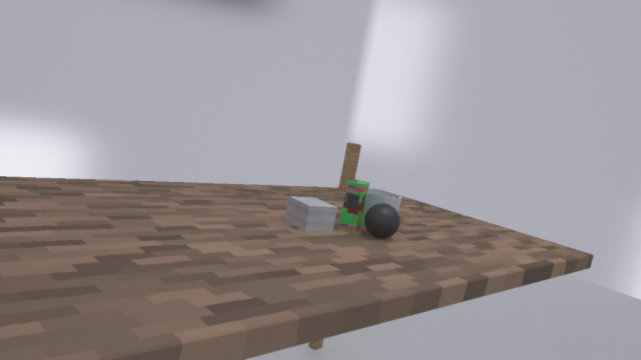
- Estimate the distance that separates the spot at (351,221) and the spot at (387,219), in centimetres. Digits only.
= 6
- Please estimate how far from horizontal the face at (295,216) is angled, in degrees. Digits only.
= 90
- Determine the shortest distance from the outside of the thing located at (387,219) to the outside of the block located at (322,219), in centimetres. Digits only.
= 5
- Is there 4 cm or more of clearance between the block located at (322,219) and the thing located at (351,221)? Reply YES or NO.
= NO
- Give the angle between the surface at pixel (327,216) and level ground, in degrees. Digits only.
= 90
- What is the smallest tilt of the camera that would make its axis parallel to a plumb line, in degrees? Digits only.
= 82
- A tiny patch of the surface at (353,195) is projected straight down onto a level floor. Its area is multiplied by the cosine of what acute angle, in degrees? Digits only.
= 90
